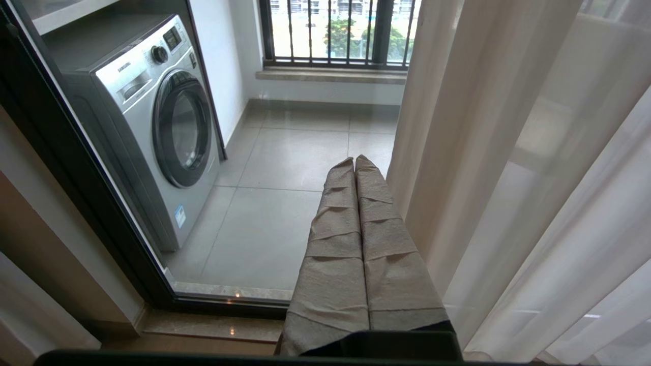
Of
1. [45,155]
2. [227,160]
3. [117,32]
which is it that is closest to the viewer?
[45,155]

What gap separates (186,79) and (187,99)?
79 millimetres

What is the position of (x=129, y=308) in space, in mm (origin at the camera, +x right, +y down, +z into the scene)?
(-667, 406, 1087)

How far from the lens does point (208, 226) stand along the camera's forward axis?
1.482 m

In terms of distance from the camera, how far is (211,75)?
152.7cm

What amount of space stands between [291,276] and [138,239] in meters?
0.581

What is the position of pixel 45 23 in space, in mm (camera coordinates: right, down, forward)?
(-802, -464, 918)

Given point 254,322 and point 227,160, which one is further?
point 227,160

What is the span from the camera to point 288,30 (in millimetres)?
1879

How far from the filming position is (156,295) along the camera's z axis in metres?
1.122

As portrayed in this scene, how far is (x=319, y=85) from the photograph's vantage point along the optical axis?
6.456 feet

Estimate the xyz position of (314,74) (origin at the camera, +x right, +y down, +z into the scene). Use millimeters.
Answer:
(-86, -655, 1919)

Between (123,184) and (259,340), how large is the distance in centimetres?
69.9

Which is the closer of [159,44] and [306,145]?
[159,44]

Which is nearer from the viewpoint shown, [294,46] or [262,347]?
[262,347]

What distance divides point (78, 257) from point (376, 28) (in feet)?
5.712

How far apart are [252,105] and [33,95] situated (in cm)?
145.1

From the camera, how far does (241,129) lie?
1.913 m

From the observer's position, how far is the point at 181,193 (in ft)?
4.265

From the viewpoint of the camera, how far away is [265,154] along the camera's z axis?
1786 millimetres

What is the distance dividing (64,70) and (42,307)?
644 mm

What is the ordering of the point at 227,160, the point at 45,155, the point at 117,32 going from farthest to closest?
the point at 227,160 → the point at 117,32 → the point at 45,155

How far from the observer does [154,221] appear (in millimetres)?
1230
